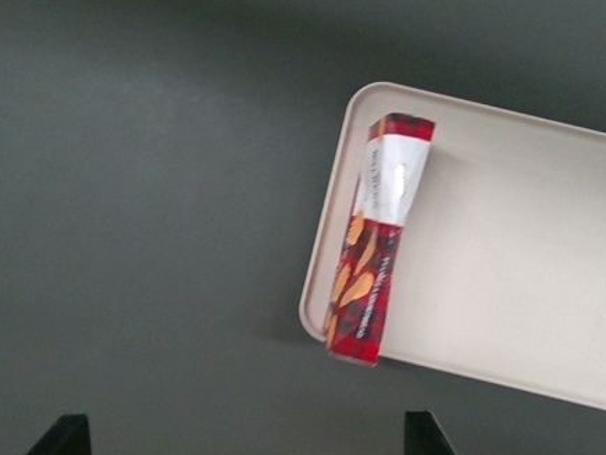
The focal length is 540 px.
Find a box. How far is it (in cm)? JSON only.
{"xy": [374, 237], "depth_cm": 45.7}
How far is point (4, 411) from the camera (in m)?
0.583
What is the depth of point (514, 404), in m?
0.549
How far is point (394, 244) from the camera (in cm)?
44.1
